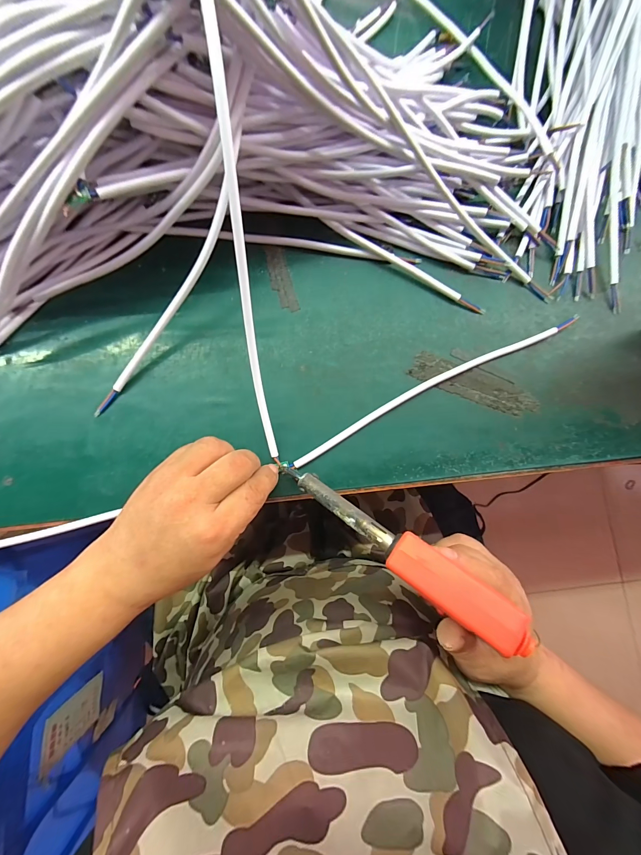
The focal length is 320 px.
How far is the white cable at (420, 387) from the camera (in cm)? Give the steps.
Endpoints: (290, 466), (574, 318)
Real size ≈ 28.8 cm
Size in the image = √((574 − 290)² + (466 − 318)²) = 320 px
Distance = focal length × real size ÷ size in the image = 320 × 28.8 ÷ 320 = 28.8 cm
